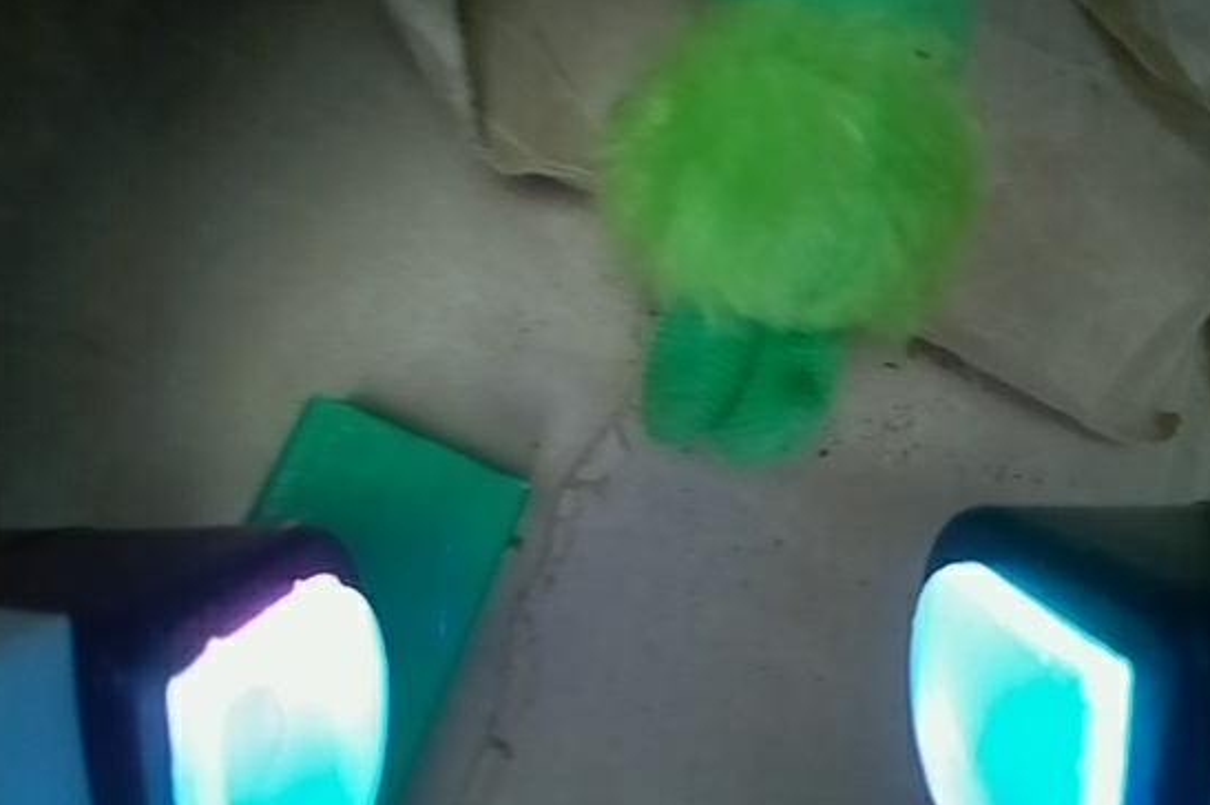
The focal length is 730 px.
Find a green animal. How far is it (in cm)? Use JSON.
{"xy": [801, 200], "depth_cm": 7.7}
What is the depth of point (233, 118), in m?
0.105
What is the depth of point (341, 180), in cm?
10.9
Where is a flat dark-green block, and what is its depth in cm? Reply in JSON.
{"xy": [392, 518], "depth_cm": 8.7}
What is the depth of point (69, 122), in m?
0.092
